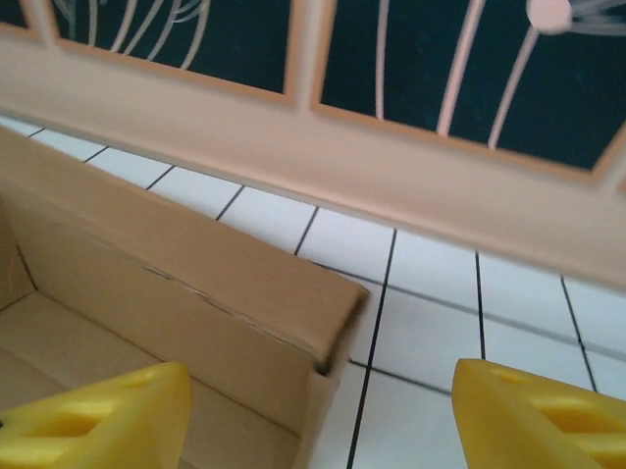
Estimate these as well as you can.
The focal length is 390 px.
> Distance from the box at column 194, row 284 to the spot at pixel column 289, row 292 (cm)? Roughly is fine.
Roughly 4 cm
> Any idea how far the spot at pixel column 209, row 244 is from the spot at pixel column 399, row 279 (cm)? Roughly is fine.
Roughly 27 cm
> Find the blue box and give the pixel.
The camera can't see the blue box from here.
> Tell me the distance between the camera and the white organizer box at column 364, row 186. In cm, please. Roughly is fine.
I can't answer that: there isn't a white organizer box in the photo.
